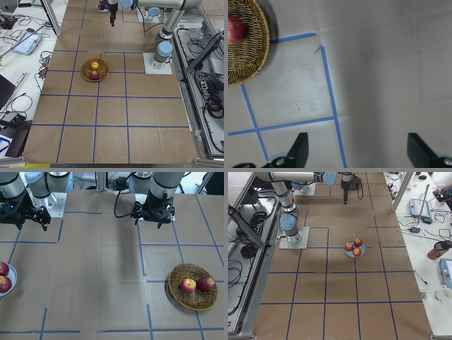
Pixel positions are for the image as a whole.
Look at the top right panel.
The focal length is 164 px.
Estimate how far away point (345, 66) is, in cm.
43.8
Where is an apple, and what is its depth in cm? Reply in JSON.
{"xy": [234, 29], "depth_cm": 35.6}
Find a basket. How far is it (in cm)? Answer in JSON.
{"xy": [253, 46], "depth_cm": 41.4}
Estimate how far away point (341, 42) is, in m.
0.42
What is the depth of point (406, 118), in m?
0.48
